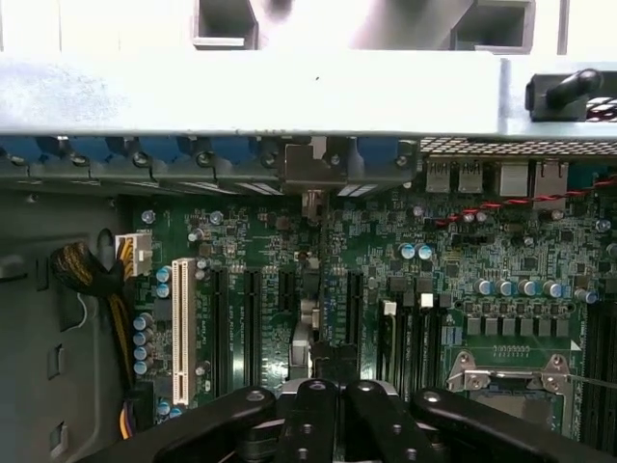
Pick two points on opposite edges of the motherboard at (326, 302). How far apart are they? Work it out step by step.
Actual size: about 27.4 cm
Edges: (135, 294), (586, 313)
Size in the image = sqrt((586 - 135)^2 + (313 - 294)^2) = 451 px
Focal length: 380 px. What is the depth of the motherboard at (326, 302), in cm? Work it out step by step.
Depth = focal length * actual size / size in the image = 380 * 27.4 / 451 = 23.1 cm
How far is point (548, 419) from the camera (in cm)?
22.8
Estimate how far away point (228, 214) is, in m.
0.23
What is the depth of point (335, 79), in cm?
7.6
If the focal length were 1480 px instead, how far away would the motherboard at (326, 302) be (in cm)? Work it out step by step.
Depth = focal length * actual size / size in the image = 1480 * 27.4 / 451 = 89.9 cm
